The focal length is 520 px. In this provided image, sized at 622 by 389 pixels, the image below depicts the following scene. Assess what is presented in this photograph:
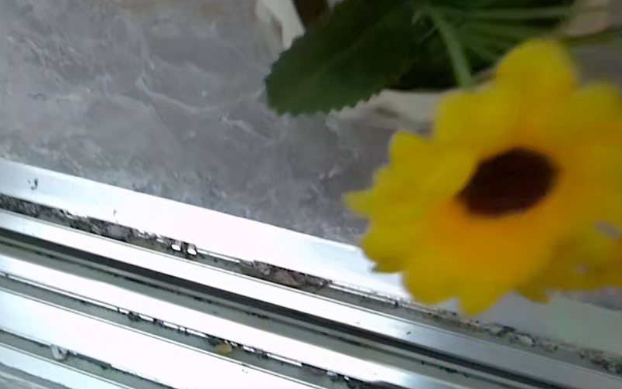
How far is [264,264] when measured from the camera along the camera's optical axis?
0.24 meters

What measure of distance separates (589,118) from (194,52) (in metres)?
0.17

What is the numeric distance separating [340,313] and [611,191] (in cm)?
16.3

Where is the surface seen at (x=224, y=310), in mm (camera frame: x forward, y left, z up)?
(239, 41, -50)

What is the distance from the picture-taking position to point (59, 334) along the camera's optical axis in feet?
0.78

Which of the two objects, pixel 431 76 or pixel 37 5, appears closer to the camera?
pixel 431 76

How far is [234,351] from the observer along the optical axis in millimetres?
240

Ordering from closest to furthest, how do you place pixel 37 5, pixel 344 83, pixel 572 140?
pixel 572 140 < pixel 344 83 < pixel 37 5

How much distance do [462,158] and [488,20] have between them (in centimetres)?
7.5

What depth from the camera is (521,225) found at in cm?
8.5

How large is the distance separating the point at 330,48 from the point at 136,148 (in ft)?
0.40

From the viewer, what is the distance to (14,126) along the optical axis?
225mm

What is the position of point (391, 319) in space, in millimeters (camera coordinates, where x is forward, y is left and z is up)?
(237, -30, -50)

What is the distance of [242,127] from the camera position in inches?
8.94

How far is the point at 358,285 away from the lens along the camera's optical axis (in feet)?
0.78

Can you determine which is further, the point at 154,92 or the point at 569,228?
the point at 154,92

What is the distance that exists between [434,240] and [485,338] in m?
0.17

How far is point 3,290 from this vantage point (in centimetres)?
23.4

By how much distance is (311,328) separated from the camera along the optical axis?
0.787ft

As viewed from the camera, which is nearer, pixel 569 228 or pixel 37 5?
pixel 569 228

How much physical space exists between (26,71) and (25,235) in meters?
0.08

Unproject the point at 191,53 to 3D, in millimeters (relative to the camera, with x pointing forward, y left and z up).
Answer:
(223, 52, 57)

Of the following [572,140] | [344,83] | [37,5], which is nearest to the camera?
[572,140]
